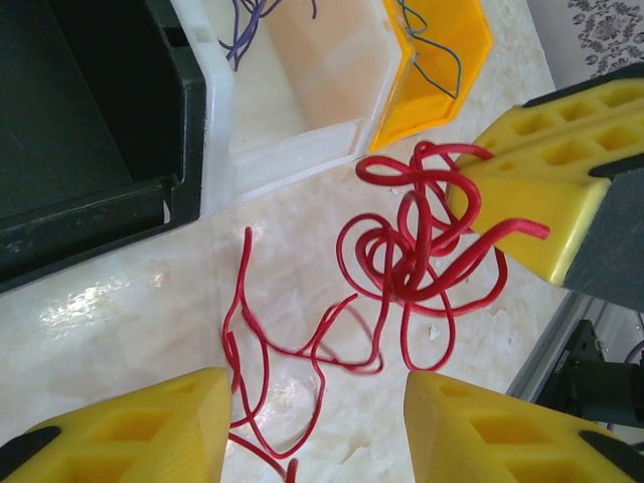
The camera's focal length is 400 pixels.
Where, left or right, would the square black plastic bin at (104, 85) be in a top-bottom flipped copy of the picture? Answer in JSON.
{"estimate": "left"}
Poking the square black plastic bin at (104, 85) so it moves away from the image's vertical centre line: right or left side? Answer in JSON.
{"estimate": "right"}
